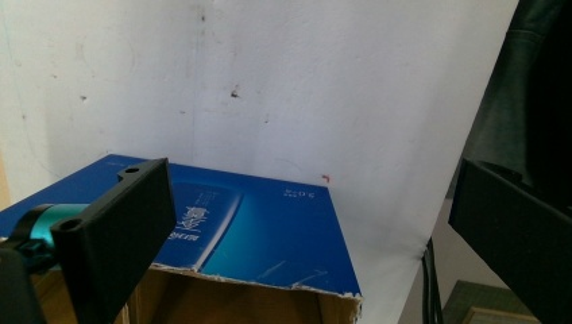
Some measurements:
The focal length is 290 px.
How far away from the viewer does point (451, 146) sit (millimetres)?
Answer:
324 mm
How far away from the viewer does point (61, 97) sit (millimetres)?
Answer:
298 mm
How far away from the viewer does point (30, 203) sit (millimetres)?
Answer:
213 mm
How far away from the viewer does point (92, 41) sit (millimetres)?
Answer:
280 mm
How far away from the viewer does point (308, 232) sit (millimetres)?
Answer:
240 mm
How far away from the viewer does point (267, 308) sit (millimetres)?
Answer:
283 mm
